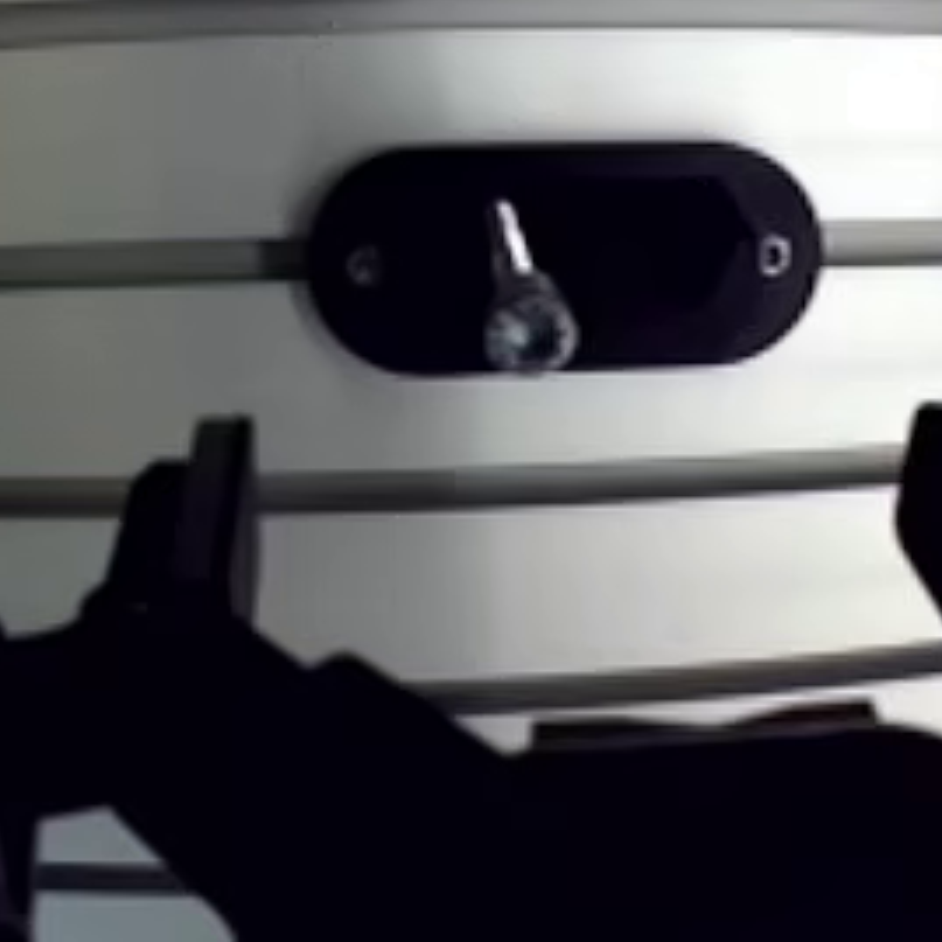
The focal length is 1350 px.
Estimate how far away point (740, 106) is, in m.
0.267
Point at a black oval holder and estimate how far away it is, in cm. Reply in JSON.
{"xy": [677, 257], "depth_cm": 25.9}
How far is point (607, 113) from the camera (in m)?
0.267
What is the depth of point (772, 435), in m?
0.280
